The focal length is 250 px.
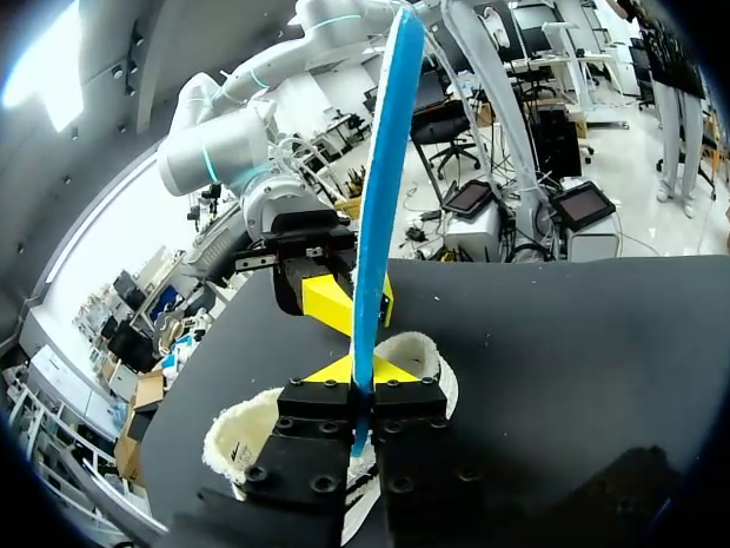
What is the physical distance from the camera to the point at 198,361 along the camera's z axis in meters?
0.442

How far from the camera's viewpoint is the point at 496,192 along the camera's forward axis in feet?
3.235

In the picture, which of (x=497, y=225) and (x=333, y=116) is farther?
(x=333, y=116)

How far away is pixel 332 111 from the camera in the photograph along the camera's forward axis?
5.431 m

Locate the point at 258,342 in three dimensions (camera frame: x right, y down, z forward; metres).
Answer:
(-0.175, 0.113, 0.372)

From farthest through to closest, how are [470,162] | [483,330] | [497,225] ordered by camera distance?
[470,162]
[497,225]
[483,330]

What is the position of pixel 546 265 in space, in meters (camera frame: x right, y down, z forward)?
(0.187, -0.007, 0.207)

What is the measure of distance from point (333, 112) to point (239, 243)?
594.0 cm

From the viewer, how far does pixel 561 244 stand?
81.8 centimetres

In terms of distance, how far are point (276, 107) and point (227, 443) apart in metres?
1.521

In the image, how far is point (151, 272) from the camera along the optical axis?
10.266 feet

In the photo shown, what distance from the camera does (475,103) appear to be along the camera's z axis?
0.966m

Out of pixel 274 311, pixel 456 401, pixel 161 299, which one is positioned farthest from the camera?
pixel 161 299

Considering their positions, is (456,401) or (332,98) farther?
(332,98)

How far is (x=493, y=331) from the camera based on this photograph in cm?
19.7

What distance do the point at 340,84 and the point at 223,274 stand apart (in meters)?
6.538

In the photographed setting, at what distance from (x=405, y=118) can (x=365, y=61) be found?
784.4 centimetres

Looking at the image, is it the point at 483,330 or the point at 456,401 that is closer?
the point at 456,401

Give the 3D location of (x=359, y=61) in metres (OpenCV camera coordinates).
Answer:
(-0.141, -5.957, 5.121)

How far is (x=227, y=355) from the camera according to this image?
395 millimetres

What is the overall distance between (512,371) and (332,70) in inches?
292.59

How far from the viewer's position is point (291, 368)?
0.293m

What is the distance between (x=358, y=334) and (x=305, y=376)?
0.743ft
